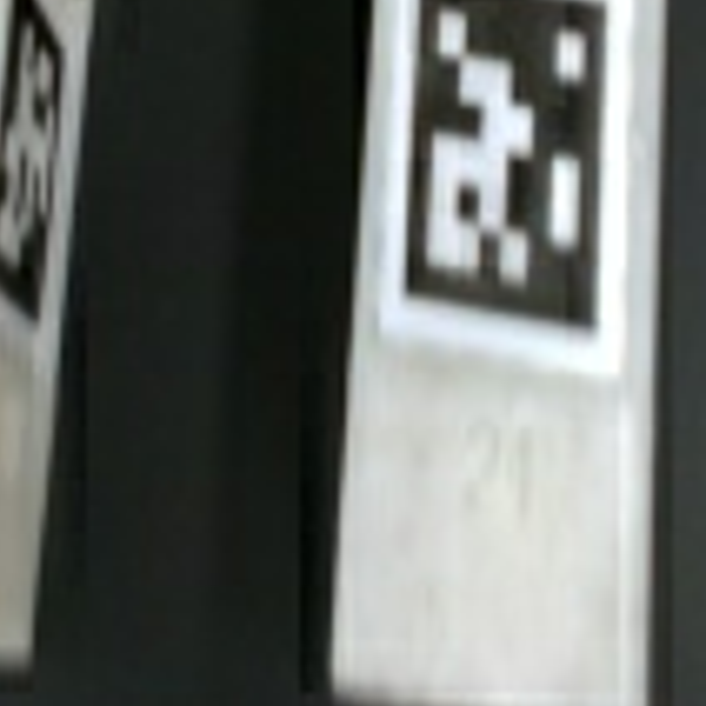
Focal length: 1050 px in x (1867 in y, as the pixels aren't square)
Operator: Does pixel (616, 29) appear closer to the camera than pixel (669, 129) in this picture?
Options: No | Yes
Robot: Yes
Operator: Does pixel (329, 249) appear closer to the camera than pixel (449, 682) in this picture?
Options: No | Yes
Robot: No
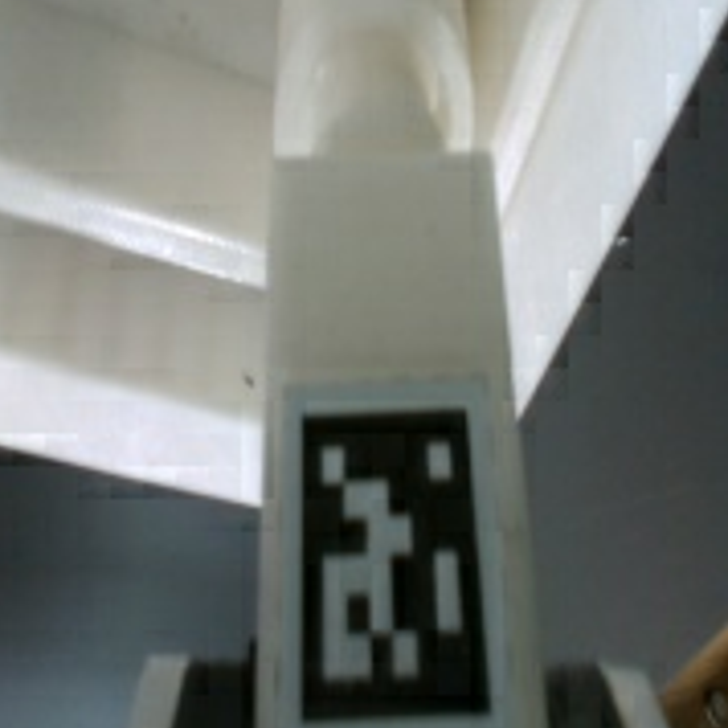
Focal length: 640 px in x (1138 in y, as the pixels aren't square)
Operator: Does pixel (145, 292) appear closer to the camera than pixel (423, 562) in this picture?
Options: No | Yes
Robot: No
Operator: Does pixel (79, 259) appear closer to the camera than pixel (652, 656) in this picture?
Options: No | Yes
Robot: Yes
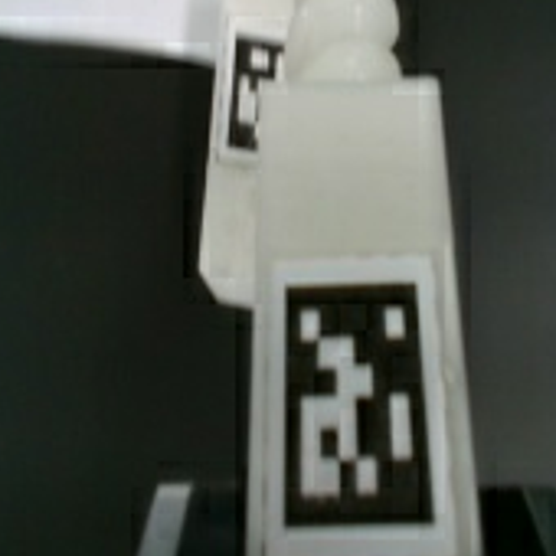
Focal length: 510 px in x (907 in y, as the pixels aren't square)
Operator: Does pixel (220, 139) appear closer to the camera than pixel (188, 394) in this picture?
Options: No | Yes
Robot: Yes
